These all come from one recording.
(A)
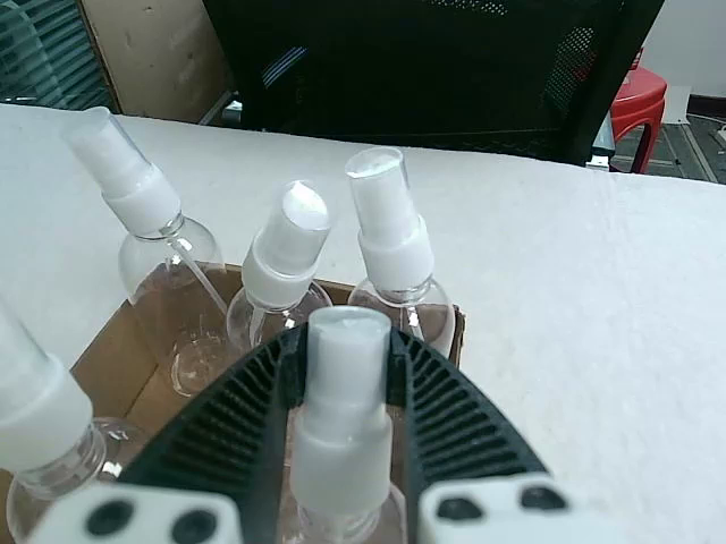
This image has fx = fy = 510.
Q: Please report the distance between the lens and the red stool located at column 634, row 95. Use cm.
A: around 128.4 cm
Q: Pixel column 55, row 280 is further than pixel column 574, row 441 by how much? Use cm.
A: around 6.1 cm
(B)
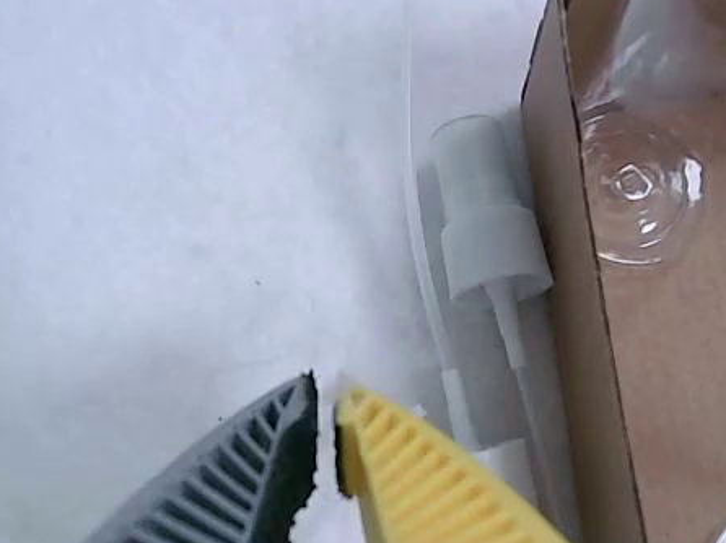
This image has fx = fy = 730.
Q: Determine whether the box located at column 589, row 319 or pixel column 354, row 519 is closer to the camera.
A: the box located at column 589, row 319
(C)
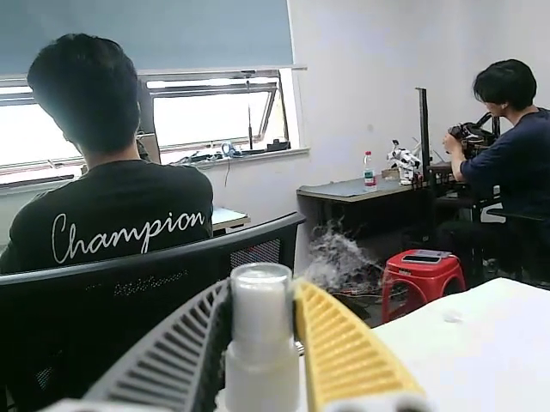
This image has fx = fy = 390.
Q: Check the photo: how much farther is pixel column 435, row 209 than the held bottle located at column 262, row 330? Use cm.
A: around 194.9 cm
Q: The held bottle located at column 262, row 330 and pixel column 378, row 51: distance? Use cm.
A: around 278.0 cm
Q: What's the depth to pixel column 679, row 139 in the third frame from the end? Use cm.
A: around 193.0 cm
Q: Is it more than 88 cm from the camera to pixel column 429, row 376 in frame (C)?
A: no
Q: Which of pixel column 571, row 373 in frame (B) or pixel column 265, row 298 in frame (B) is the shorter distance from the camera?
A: pixel column 571, row 373 in frame (B)
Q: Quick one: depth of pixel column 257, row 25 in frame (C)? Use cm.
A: around 222.5 cm
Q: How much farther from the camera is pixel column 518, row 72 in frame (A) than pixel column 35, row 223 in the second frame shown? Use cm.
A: 37.6 cm
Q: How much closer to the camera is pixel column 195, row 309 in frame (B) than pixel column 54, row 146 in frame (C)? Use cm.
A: 185.6 cm
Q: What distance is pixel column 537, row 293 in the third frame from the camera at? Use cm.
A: around 63.2 cm
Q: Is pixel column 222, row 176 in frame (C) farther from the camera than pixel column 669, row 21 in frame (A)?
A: yes
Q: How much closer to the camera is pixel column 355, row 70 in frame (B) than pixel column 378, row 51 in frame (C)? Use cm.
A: 239.8 cm
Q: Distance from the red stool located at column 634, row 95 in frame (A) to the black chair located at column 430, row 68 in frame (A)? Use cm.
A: around 95.5 cm
